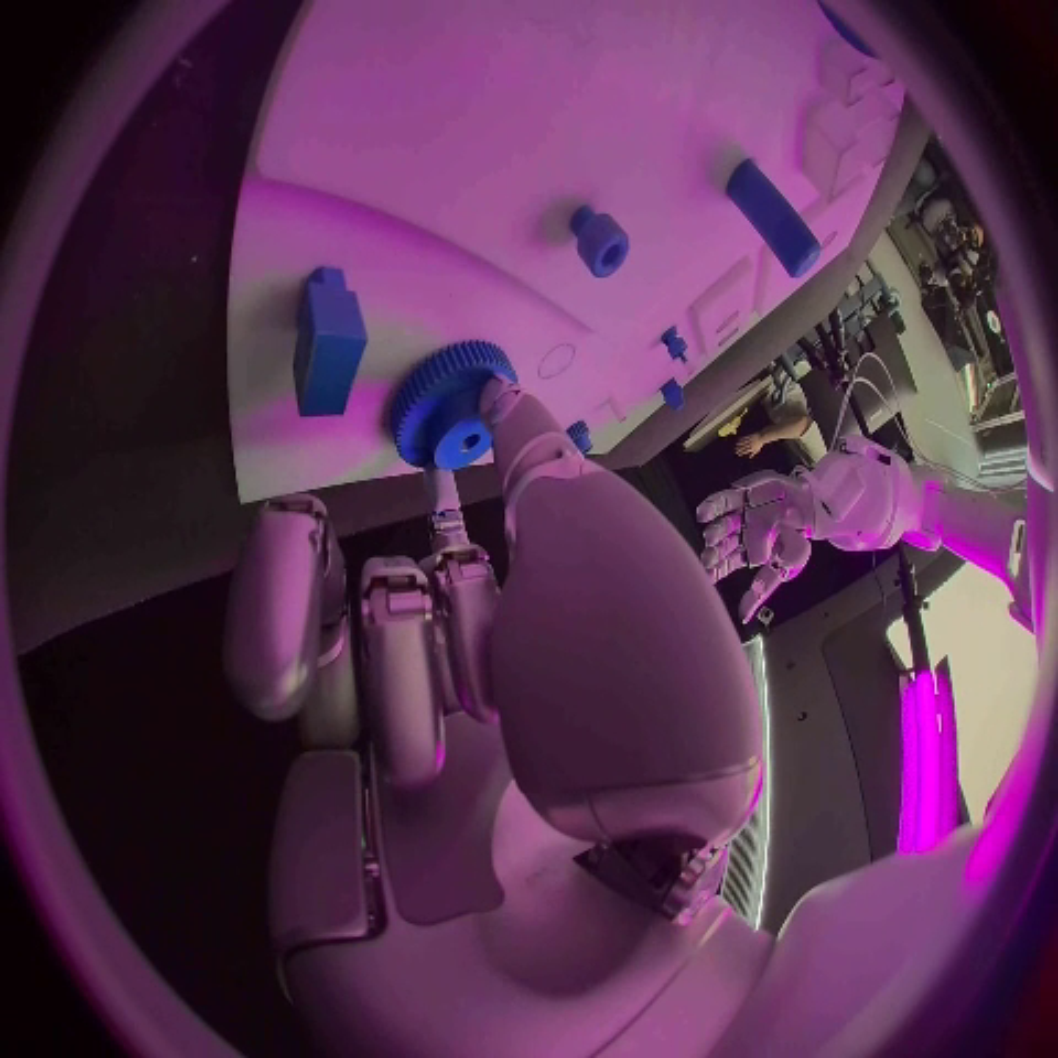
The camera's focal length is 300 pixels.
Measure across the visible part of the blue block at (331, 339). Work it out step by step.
Real size ≈ 3.0 cm
Edge pixels: (324, 415), (338, 270)
Apparent size = sqrt((338 - 324)^2 + (415 - 270)^2) = 146 px
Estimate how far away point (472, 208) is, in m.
0.052
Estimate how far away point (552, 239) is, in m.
0.069
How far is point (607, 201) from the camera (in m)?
0.064
